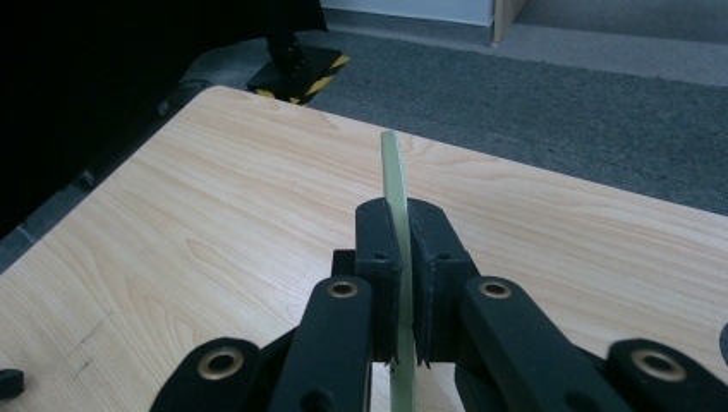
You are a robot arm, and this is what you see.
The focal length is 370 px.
Looking through the camera, the point at (296, 194) is about 33cm away.
Taking the point at (471, 383) as the reference, the point at (505, 74) is farther away by 118cm.
The point at (109, 84) appears at a camera distance of 117cm.
The estimated distance from the point at (109, 84) to the point at (400, 139) is 122cm.
From the lens, the point at (83, 133) is about 117cm away.
